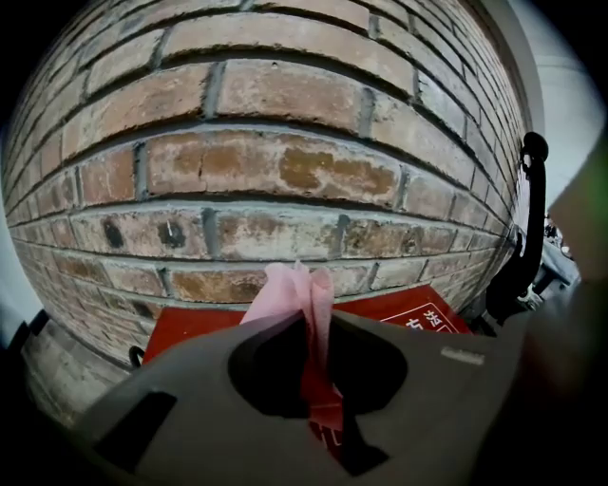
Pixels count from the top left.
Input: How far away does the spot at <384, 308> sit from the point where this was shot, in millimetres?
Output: Close to 146 millimetres.
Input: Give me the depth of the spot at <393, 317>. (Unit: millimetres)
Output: Its depth is about 135 millimetres.
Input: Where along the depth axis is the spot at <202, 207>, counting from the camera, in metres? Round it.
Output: Maybe 0.10 metres.
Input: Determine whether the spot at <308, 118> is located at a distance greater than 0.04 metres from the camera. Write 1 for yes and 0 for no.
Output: 1
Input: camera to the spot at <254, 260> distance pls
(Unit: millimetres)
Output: The depth is 130 millimetres.
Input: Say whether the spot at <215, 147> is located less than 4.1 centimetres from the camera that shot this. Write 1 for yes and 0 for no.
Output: 0
